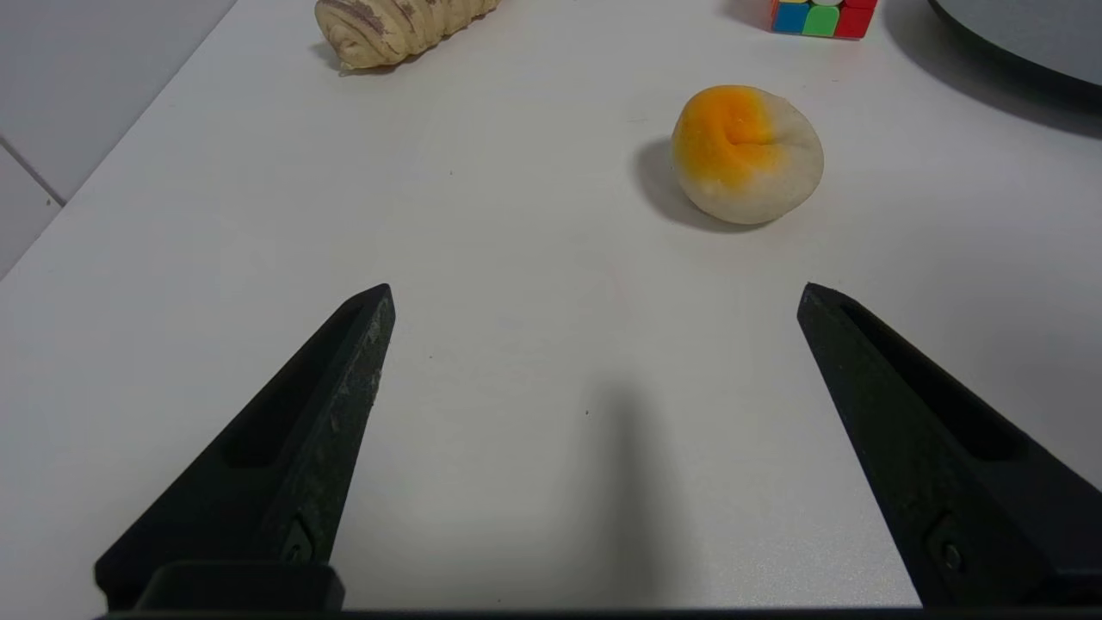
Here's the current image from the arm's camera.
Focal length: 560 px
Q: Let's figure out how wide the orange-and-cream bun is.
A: The estimated width of the orange-and-cream bun is 6.3 cm.
